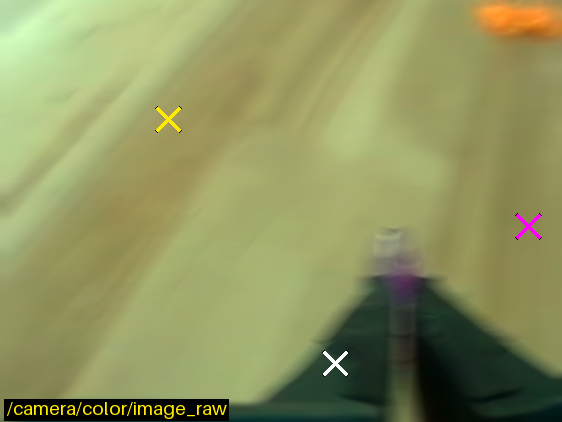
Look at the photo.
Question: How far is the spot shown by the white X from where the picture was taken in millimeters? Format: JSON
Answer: {"estimate_mm": 68}

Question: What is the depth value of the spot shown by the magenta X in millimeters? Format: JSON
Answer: {"estimate_mm": 175}

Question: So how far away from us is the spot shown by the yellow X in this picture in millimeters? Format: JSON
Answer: {"estimate_mm": 184}

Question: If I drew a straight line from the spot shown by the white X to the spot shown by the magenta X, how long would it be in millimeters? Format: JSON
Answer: {"estimate_mm": 136}

